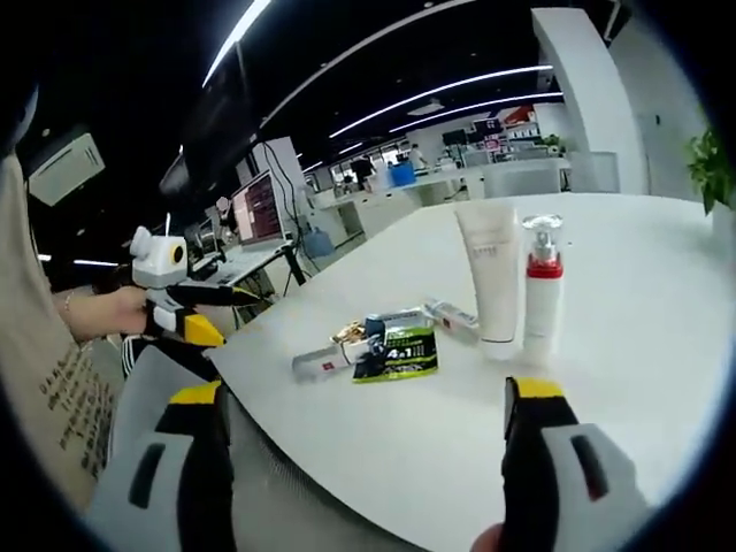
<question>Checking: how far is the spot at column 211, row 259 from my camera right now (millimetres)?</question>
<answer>1305 mm</answer>
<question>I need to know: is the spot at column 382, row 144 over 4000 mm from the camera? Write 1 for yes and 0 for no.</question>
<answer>1</answer>
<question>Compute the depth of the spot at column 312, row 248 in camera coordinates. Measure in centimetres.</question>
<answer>373.3 cm</answer>
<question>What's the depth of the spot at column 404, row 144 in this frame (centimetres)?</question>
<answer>514.6 cm</answer>
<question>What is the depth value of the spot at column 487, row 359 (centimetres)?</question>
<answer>26.0 cm</answer>
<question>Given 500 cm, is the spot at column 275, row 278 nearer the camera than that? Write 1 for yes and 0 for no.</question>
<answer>1</answer>
